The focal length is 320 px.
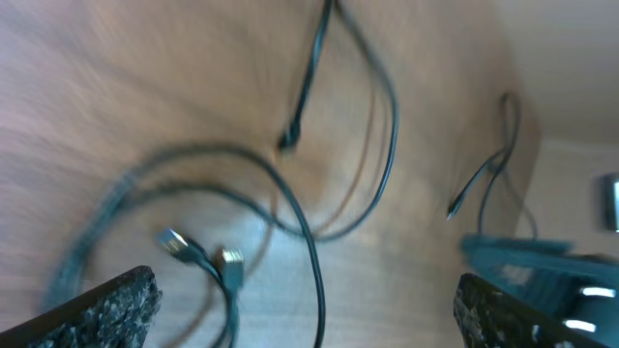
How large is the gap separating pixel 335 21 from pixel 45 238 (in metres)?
0.248

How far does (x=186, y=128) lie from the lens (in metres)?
0.196

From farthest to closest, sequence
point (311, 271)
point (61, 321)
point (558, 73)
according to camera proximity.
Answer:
1. point (558, 73)
2. point (311, 271)
3. point (61, 321)

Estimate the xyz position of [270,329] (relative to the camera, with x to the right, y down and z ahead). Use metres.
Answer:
(-0.035, 0.136, 0.275)

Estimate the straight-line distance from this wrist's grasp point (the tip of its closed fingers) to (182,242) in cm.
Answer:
12.9

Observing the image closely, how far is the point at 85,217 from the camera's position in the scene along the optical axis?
168 mm

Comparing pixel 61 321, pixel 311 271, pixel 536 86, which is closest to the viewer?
pixel 61 321

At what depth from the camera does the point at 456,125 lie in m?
0.450

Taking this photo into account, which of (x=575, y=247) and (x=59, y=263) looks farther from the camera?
(x=575, y=247)

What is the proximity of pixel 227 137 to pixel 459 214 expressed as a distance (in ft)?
1.433

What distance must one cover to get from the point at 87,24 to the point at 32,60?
0.099 ft

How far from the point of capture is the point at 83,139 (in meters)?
0.162

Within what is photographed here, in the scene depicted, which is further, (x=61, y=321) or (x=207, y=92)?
(x=207, y=92)

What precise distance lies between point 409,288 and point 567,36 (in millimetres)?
443

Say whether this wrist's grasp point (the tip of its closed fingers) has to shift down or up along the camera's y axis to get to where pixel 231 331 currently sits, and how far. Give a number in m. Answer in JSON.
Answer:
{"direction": "down", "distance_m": 0.089}

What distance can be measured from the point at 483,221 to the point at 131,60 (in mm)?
627

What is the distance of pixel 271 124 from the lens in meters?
0.238

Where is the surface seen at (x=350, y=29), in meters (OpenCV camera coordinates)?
(0.036, -0.129, 0.277)

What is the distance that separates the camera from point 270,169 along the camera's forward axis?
245 mm

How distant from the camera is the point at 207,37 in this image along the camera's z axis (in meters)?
0.195

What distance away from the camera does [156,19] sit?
0.174m

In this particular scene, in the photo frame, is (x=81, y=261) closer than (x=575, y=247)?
Yes

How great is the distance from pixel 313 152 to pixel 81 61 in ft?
0.558

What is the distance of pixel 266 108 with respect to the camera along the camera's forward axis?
233 mm

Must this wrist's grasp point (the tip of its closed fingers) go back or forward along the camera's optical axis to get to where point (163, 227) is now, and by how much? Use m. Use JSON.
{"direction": "forward", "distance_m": 0.102}

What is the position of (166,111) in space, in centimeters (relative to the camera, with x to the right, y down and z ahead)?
(-8.6, -3.8, 18.7)

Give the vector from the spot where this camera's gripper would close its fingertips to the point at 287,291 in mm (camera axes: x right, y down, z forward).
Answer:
(-19, 71, 185)
